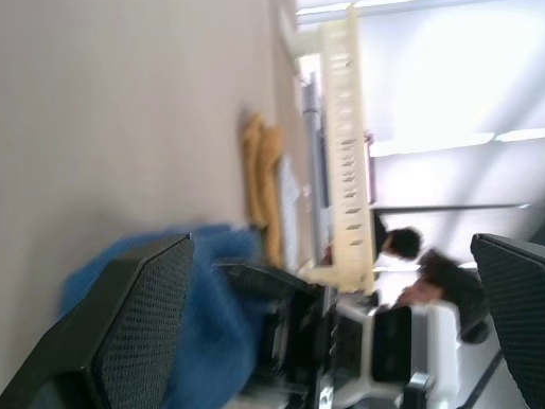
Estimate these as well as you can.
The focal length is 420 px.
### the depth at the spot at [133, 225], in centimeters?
Approx. 17.1 centimeters

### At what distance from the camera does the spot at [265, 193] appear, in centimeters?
Approx. 34.8 centimeters

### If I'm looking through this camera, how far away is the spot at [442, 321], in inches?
Approx. 8.2 inches

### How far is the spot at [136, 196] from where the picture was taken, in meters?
Approx. 0.175 meters

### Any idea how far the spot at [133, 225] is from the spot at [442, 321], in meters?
Approx. 0.157 meters

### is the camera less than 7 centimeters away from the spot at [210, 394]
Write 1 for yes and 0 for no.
0

